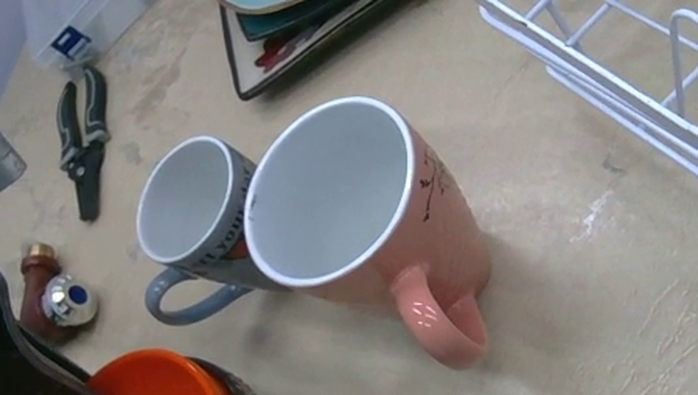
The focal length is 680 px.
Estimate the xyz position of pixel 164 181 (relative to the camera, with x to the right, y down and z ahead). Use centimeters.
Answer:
(-9.9, -0.8, 36.7)

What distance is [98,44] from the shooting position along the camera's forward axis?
0.642 m

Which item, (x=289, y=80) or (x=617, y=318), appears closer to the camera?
(x=617, y=318)

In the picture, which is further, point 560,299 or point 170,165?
point 170,165

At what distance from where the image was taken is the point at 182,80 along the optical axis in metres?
0.557

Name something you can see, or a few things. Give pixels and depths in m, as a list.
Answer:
- pink mug (355,204): 0.319 m

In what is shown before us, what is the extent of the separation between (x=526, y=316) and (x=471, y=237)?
0.048 meters

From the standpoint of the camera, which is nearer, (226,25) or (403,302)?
(403,302)

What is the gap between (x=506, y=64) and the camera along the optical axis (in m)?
0.374

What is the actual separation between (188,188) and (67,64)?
0.339 m

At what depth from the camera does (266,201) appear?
0.961 ft

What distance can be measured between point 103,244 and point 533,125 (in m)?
0.346

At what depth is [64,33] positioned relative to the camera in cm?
62.1

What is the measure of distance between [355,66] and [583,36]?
0.149 meters

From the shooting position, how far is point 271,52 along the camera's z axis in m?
0.475

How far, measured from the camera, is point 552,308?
0.300 m

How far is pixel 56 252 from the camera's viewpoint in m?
0.564

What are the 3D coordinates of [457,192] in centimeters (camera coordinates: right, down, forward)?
(4.6, -0.2, 28.6)
